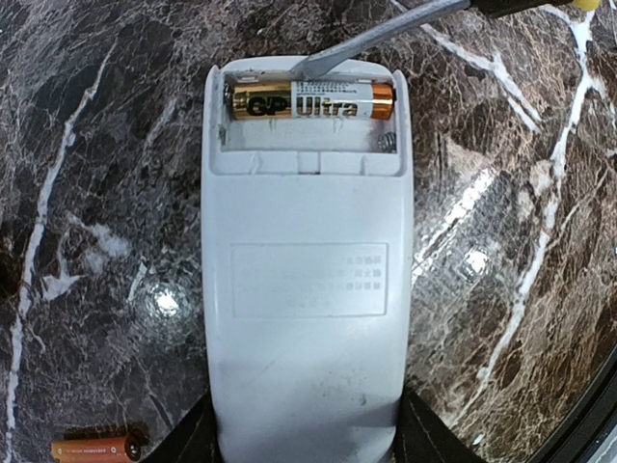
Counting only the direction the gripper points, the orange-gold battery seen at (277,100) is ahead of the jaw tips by 1.0 inches.
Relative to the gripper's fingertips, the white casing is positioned 0.0 inches to the left, 2.0 inches up and 0.2 inches forward.
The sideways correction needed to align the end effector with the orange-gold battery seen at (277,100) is 0.3 inches to the left.
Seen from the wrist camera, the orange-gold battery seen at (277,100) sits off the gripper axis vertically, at 3.4 inches up.
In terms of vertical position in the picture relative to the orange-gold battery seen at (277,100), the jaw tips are further down.
